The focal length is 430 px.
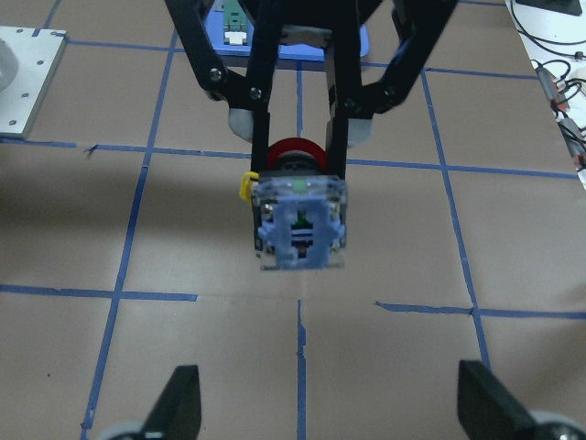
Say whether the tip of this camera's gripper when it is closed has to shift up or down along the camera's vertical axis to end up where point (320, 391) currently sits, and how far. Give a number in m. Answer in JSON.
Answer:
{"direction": "down", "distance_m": 0.149}

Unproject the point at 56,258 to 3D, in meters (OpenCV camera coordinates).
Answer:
(-0.319, 0.051, 0.569)

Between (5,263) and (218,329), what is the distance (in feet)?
0.970

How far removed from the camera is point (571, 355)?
0.562 m

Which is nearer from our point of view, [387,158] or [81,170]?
[81,170]

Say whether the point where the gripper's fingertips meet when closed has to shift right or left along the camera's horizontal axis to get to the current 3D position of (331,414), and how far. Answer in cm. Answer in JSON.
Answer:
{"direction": "right", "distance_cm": 3.2}

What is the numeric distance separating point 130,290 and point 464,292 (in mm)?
453

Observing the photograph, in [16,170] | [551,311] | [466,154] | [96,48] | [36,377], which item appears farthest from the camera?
[96,48]

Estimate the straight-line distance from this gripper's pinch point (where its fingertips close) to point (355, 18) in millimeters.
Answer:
181

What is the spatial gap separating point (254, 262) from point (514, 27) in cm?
79.1

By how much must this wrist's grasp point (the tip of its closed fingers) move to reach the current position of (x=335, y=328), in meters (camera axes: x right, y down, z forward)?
(0.041, 0.083, 0.393)

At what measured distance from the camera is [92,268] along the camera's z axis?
56.6cm

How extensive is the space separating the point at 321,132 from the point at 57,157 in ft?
1.374

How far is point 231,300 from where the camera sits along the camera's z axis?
56.0 centimetres

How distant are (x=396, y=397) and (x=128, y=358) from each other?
327 millimetres

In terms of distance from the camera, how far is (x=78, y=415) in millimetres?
477

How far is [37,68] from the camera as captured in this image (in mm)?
727

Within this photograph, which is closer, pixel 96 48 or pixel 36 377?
pixel 36 377

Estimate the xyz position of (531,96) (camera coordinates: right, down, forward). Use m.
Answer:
(0.455, -0.237, 0.816)

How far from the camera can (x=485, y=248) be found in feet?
2.078

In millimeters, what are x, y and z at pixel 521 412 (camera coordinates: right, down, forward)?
(60, 51, 111)

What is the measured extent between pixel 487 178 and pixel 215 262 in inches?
18.13

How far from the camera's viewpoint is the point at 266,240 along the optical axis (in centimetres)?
23.9

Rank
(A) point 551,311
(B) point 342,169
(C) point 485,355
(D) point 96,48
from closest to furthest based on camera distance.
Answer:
(B) point 342,169
(C) point 485,355
(A) point 551,311
(D) point 96,48

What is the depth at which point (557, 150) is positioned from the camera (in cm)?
74.9

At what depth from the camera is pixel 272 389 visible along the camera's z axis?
50.9 cm
